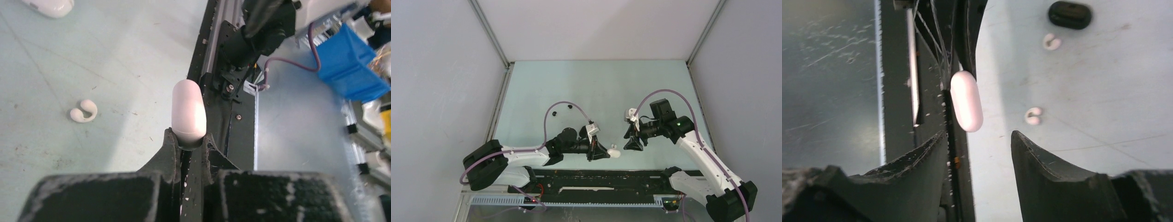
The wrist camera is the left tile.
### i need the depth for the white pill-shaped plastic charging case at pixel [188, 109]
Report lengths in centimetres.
It's about 13.1cm away.

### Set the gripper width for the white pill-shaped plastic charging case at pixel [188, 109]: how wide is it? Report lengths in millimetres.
Close to 23mm.

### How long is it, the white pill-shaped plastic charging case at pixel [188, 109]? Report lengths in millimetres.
51mm, roughly.

